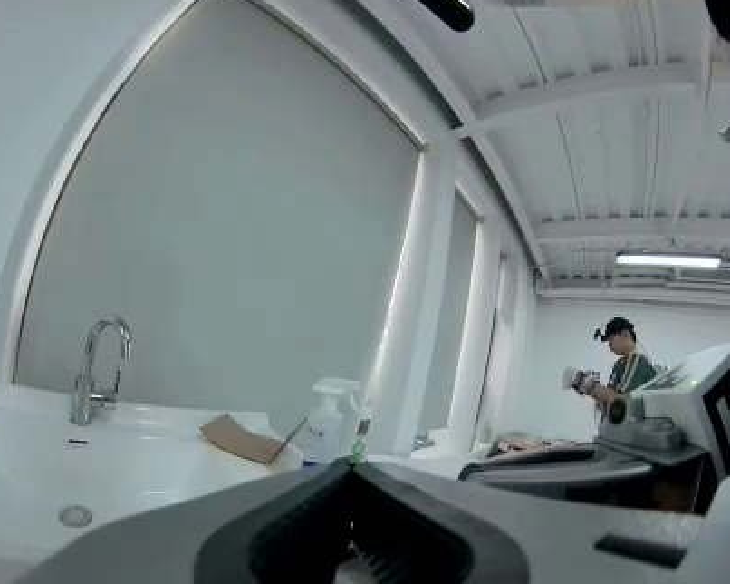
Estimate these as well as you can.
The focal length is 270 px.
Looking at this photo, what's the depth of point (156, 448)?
Approximately 0.45 metres.

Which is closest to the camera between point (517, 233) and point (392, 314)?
Point (392, 314).

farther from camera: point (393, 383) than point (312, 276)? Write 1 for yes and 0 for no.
1

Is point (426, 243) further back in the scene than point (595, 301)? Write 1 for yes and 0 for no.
0

